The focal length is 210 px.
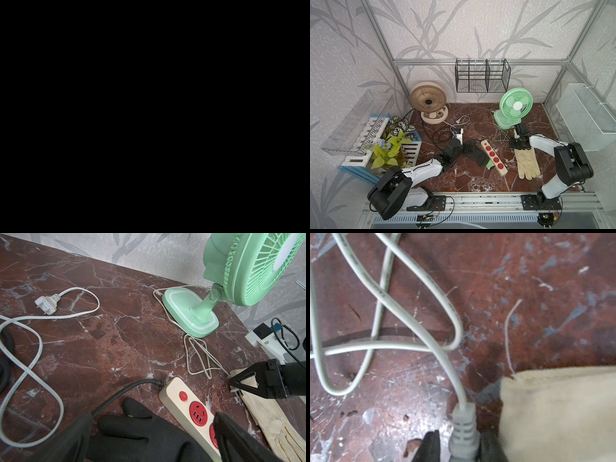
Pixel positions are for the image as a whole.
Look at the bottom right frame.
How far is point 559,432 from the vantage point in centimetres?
9.2

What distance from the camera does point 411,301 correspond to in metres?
0.102

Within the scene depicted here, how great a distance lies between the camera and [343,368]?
12.0 centimetres

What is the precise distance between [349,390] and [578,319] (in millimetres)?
122

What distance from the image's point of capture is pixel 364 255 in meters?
0.101

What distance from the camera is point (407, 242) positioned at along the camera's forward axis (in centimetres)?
9.6

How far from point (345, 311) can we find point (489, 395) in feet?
0.282

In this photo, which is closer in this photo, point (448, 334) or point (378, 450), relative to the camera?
point (448, 334)

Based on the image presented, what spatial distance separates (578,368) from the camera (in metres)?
0.090

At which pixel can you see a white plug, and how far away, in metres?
(463,423), 0.089 metres

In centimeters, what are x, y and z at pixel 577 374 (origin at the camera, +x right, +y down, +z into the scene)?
(4.5, 1.0, 8.6)

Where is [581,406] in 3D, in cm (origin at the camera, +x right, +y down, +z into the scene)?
(4.7, 2.1, 8.7)

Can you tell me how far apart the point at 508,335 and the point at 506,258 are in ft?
0.105

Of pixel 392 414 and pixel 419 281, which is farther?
pixel 392 414

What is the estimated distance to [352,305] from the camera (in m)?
0.109

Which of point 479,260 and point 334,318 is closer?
point 479,260

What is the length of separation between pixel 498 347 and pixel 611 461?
0.061m

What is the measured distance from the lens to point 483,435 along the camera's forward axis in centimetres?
9.5
